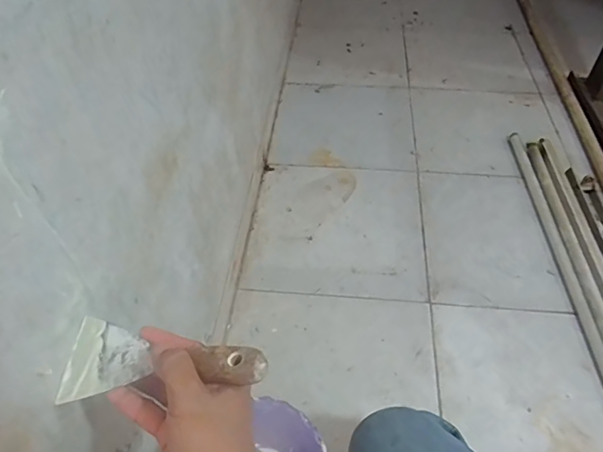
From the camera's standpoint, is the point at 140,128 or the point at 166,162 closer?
the point at 140,128

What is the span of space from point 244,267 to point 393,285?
1.050ft

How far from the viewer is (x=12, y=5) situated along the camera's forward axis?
30.6 cm

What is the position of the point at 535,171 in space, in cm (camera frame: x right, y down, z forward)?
(57.8, -13.5, 118.1)

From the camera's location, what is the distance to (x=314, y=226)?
44.27 inches

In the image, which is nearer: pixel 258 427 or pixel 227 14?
pixel 258 427

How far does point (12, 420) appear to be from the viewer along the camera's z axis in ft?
1.095

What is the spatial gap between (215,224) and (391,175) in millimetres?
557

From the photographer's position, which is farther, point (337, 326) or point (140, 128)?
point (337, 326)

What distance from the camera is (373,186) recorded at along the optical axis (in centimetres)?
118.1

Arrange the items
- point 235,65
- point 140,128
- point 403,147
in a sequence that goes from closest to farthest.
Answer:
point 140,128 < point 235,65 < point 403,147

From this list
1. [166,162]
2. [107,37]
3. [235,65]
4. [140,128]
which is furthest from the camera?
[235,65]

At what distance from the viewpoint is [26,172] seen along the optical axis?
329 mm

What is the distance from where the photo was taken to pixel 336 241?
1.077m

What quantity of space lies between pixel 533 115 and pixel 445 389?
0.860m

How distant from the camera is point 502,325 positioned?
0.938 m

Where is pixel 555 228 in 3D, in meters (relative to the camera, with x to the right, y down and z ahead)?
(0.562, 0.005, 1.061)

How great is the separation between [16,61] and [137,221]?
0.234 metres

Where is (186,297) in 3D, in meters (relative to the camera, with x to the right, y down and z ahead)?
(-0.166, 0.103, 0.688)

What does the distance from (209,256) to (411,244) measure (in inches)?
19.06

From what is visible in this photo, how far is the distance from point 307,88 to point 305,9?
0.562 metres

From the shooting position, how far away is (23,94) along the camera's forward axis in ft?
1.050

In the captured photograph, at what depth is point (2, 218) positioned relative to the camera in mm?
312
